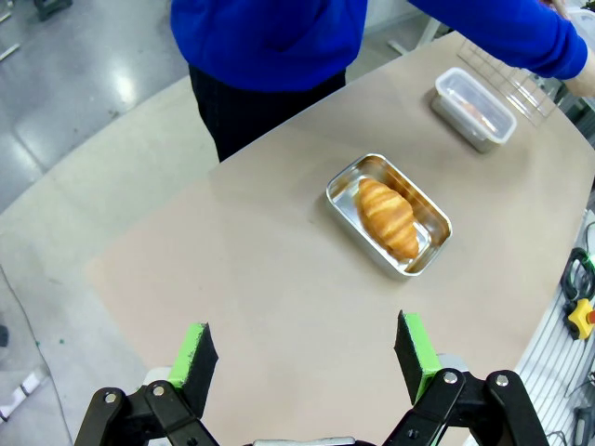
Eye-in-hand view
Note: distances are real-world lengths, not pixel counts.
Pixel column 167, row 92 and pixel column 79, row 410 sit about 1.7 metres from each other.
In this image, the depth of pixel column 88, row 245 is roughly 1.3 metres.
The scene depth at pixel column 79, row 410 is 1.1 metres.
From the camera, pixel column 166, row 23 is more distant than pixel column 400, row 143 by 1.4 metres.
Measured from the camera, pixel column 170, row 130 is 1.6 metres away.
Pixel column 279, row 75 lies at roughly 0.5 metres from the camera.
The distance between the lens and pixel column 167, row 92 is 1.7 metres.
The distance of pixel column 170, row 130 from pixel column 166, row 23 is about 1.0 metres.
